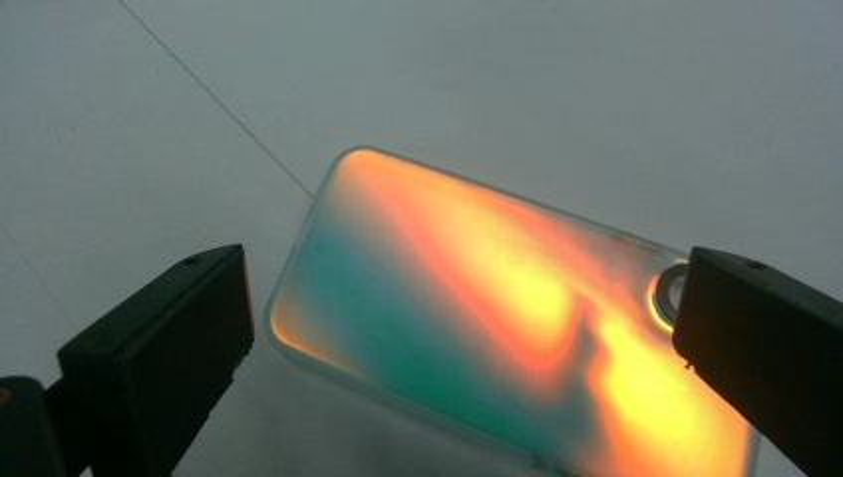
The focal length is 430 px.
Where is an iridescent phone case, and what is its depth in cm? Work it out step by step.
Position in the image: (464, 299)
Edges: (491, 444), (570, 215)
Size in the image = √((570 - 491)² + (444 - 215)²) = 242 px
Real size ≈ 7.8 cm
Depth = focal length · real size / size in the image = 430 · 7.8 / 242 = 13.9 cm
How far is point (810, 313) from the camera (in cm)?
6.5
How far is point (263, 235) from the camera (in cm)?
15.5
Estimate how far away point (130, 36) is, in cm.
18.3
